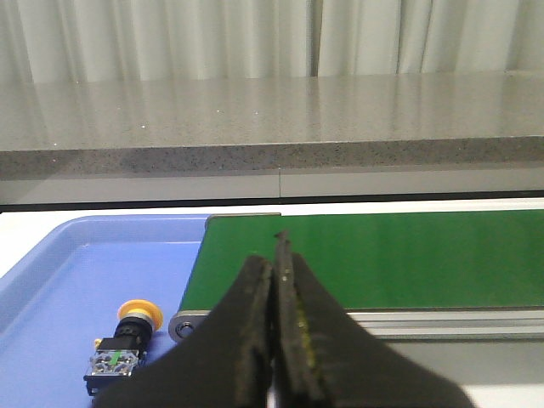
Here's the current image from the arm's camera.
A string stretched from the blue tray located at (51,280) to the surface at (274,45) would measure 0.84m.
The estimated distance from the green conveyor belt located at (374,255) to the button located at (125,340) is 0.22m.
Of the blue tray located at (51,280) and the surface at (302,163), the camera is farther from the surface at (302,163).
The nearer to the camera, of the surface at (22,286) and the surface at (450,268), is the surface at (450,268).
The green conveyor belt located at (374,255) has a depth from the camera of 0.37m.
In camera coordinates, the button located at (125,340) has a depth of 0.34m.
The estimated depth of the surface at (274,45) from the camera is 1.10m.
The straight-line distance between the surface at (65,41) and the surface at (22,286) is 0.89m.
